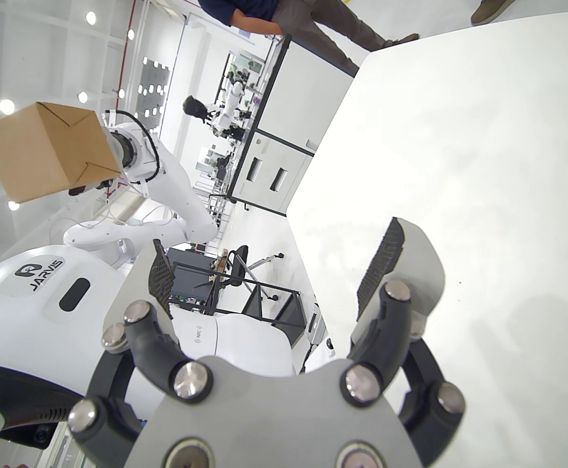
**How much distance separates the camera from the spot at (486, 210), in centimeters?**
26.6 centimeters.

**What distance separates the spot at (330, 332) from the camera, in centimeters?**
46.5 centimeters.

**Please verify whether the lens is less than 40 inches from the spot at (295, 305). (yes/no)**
No.

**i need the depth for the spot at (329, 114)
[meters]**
0.979 meters.

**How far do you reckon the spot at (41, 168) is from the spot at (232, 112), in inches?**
74.7 inches.

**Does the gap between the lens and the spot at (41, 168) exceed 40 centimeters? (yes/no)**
No.

